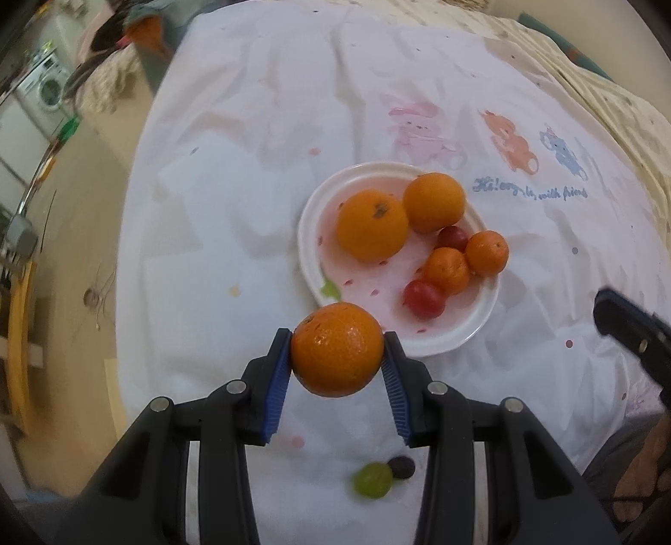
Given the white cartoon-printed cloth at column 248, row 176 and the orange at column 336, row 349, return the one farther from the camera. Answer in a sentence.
The white cartoon-printed cloth is the more distant one.

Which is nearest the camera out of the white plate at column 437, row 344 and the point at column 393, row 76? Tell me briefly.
Should be the white plate at column 437, row 344.

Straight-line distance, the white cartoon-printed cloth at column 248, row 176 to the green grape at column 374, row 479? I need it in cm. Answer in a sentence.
They're about 29.9 centimeters apart.

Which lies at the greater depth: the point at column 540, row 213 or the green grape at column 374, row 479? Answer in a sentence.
I think the point at column 540, row 213.

